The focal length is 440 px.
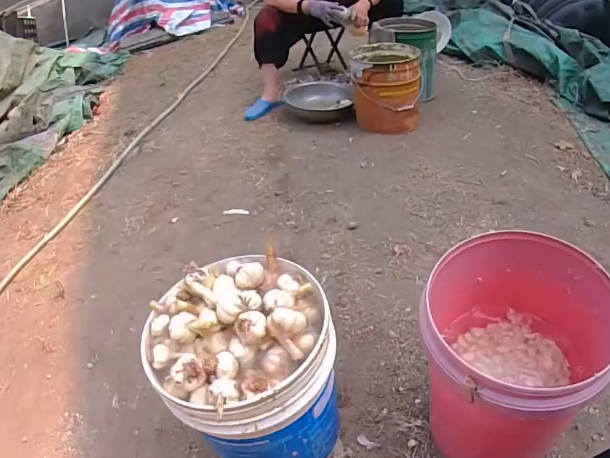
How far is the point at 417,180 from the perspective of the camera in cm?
153.0

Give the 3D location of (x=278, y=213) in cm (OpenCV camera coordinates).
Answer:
(-8.8, -5.3, 147.0)

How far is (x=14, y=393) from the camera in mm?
1065

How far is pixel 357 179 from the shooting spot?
158.3cm

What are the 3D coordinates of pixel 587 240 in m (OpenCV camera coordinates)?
(0.855, 0.001, 1.159)

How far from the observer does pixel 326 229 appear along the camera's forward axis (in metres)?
1.371

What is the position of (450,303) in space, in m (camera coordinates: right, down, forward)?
(0.244, 0.120, 0.710)

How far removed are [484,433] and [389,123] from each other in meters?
1.430

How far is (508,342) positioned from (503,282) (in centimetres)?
11.7

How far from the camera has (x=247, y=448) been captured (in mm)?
635

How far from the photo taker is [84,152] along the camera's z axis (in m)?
2.300

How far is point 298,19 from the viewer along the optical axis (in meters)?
2.080

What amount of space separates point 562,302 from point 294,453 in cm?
53.7

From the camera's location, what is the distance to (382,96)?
5.661 feet

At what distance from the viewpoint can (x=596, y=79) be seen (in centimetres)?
171.7

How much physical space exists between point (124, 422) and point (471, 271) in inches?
33.15
